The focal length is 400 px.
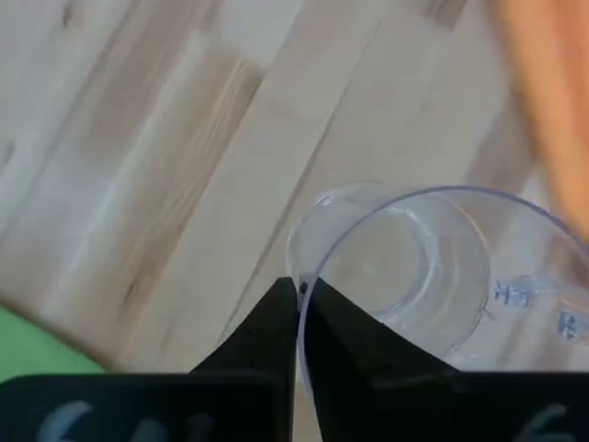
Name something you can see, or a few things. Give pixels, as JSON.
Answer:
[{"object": "clear glass mug", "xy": [439, 276]}]

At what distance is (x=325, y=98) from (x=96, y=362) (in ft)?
0.618

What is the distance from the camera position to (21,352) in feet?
0.585

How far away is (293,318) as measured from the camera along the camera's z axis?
8.1 cm

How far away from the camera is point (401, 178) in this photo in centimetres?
24.2

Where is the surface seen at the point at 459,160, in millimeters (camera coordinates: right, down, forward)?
(100, -37, 253)

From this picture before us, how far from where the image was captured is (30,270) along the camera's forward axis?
186 millimetres

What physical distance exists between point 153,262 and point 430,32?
0.211 metres

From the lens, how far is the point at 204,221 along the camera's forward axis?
21.0 centimetres

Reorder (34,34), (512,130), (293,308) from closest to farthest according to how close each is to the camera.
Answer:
(293,308), (34,34), (512,130)

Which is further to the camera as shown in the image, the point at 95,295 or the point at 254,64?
the point at 254,64

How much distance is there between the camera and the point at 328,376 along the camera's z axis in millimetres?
78

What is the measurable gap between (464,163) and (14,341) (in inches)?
10.53

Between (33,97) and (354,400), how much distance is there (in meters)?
0.206

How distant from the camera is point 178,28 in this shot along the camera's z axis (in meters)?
0.207

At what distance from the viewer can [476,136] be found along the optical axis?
257 mm

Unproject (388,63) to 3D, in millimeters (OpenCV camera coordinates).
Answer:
(55, -93, 240)
